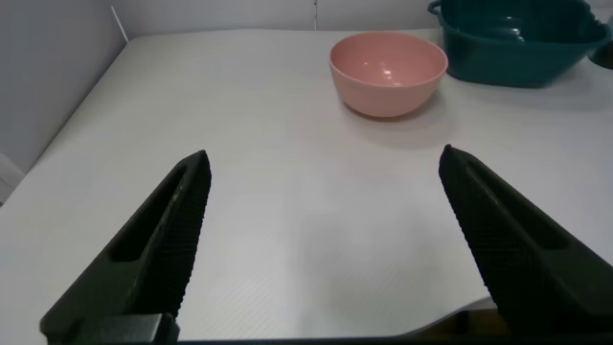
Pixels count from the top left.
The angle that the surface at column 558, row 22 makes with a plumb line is 14 degrees.
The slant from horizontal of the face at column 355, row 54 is 69 degrees.
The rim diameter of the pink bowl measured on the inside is 14.2 centimeters.
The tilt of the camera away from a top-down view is 43 degrees.
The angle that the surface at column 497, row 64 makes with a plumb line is 21 degrees.
